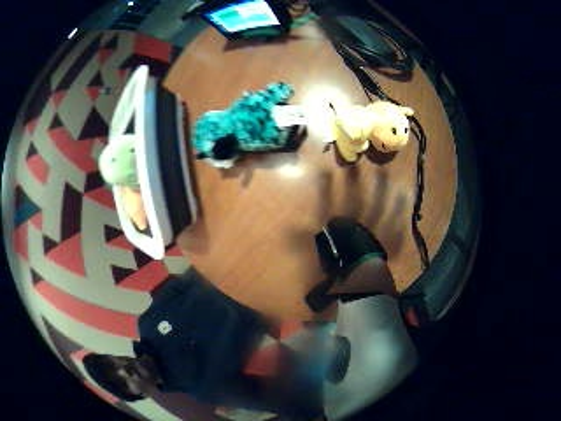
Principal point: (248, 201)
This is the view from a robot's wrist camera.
**Question:** How far into the scene is the spot at (x=155, y=276), counting from the camera in centimeters? Number only.
**Answer:** 102.7

**Question:** Check whether the distance from the camera to the spot at (x=141, y=274) is below 60 cm. (Y/N)
**Answer:** N

**Question:** Where along the depth axis is the spot at (x=135, y=274), counting from the camera in centimeters? Number only.
**Answer:** 94.0

**Question:** Tell me the distance between the spot at (x=155, y=276) and the spot at (x=135, y=274). Measure in centimeters. Number only.
**Answer:** 19.7

